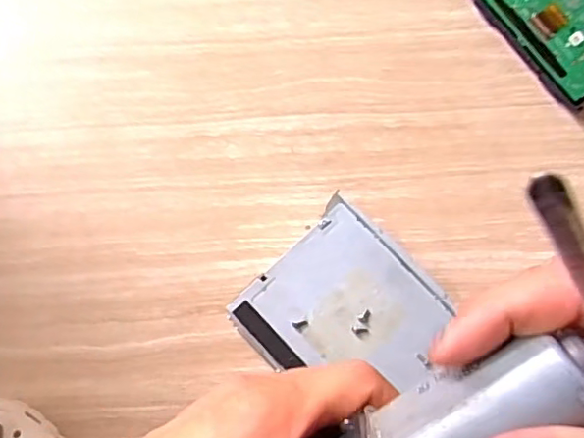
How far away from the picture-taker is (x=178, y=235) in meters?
0.65

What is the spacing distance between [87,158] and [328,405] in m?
0.53

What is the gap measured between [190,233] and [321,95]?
224mm

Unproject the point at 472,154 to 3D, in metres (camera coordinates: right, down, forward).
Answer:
(0.198, -0.068, 0.693)

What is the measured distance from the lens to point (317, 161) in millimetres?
694

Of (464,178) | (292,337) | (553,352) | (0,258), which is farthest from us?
(464,178)

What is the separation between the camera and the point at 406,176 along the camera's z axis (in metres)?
0.69

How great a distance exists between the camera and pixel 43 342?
59.8cm

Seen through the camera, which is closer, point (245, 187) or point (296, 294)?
point (296, 294)

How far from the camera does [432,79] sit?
0.72 m

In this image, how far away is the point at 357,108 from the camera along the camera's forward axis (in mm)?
709

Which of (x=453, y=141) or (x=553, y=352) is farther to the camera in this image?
(x=453, y=141)

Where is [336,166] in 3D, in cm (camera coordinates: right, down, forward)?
(4.8, -5.8, 69.2)

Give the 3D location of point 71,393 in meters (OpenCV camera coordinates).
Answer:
(-0.238, 0.187, 0.589)

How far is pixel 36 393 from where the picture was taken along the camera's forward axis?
22.87 inches

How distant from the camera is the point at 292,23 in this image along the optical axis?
730 mm

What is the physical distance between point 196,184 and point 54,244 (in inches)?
6.83

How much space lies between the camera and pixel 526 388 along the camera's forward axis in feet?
0.54

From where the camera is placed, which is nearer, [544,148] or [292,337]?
[292,337]

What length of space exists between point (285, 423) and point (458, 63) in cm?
60.8

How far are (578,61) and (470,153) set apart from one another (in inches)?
5.81

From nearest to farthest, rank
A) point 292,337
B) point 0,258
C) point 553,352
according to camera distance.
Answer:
point 553,352 < point 292,337 < point 0,258

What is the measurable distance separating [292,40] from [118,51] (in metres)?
0.21
